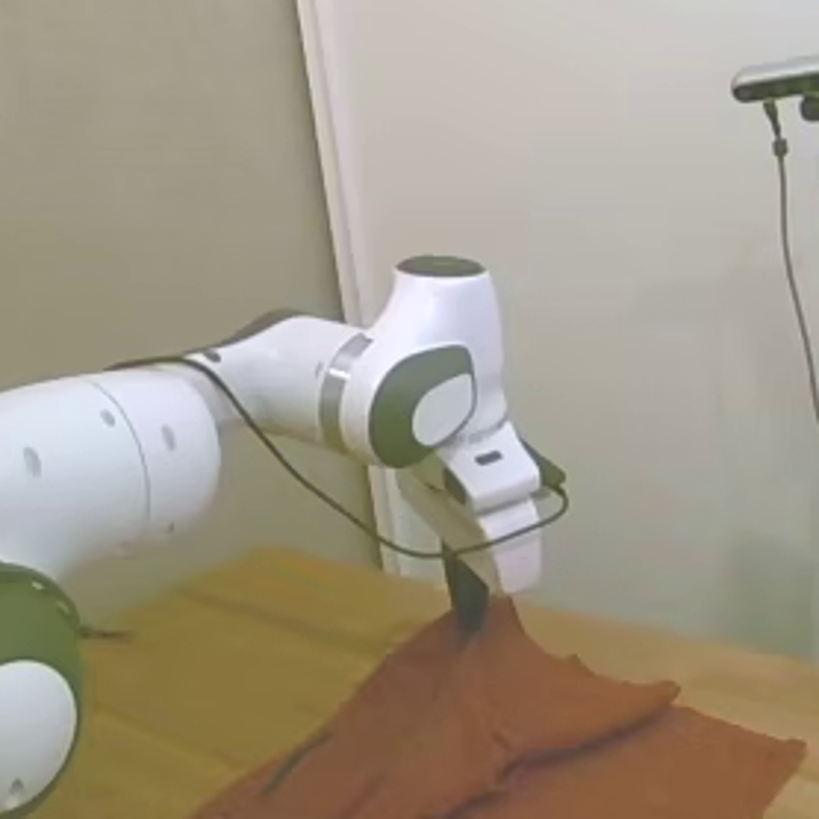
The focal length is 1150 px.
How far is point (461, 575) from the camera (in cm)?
100.1
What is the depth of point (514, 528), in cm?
89.5
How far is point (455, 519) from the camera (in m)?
0.957
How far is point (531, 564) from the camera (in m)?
0.910
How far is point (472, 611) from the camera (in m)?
1.021
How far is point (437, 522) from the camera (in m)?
0.997
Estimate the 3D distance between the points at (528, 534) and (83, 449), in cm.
40.6
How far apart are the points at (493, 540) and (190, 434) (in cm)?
31.7
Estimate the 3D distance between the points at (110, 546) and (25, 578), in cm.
7.0
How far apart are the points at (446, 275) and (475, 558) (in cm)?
23.6
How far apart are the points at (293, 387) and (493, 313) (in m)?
0.164
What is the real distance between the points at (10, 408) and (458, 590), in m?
0.514
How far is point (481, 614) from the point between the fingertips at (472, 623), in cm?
1.8
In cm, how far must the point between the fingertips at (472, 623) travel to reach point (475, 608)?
2.7
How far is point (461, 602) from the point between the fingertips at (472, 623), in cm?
3.3
